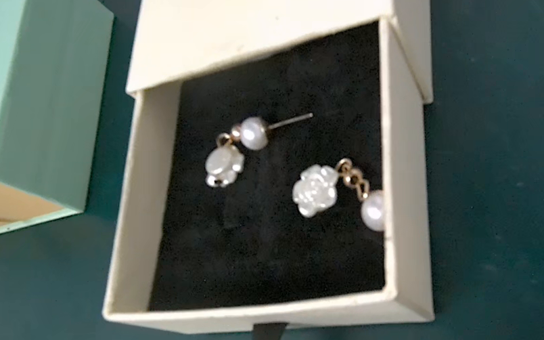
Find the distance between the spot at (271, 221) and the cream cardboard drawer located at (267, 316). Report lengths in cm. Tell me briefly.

Straight line: 2.7 cm.

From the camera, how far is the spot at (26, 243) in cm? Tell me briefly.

About 20.6 cm from the camera.

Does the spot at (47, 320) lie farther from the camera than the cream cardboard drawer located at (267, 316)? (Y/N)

Y

